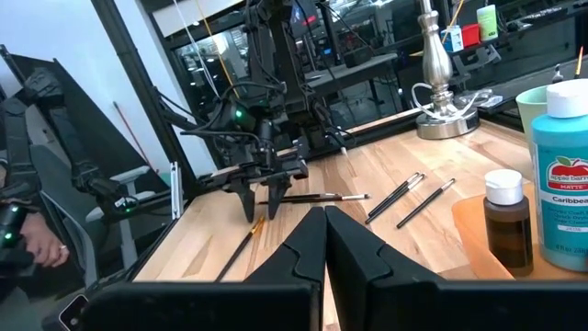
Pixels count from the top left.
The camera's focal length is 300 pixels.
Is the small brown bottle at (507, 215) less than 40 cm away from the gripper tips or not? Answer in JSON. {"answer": true}
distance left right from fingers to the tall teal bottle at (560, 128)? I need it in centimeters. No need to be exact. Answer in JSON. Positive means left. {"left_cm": -18}
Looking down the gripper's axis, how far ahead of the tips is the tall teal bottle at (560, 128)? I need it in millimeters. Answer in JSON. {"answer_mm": 122}
